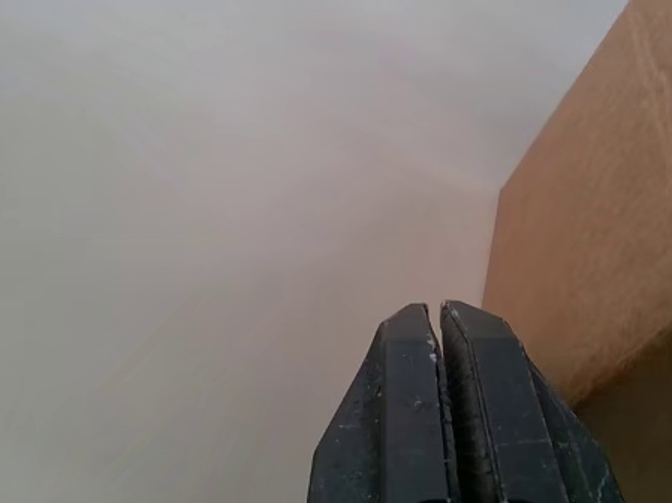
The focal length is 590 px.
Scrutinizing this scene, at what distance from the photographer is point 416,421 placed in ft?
0.209

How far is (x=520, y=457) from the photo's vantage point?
59mm

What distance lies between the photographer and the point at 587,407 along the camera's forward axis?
7.3cm

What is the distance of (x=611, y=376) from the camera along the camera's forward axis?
72 millimetres

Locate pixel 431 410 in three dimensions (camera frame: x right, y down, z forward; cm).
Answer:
(1.1, 1.8, 6.5)

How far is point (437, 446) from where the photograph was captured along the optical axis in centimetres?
6.1

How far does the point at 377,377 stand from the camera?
73mm

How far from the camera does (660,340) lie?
0.217 ft

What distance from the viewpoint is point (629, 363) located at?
0.230 ft

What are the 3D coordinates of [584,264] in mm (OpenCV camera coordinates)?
(39, 2, 91)

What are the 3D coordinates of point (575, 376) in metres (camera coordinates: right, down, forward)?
(0.032, 0.017, 0.076)

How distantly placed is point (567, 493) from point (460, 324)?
2.6cm

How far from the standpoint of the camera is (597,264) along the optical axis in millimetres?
87
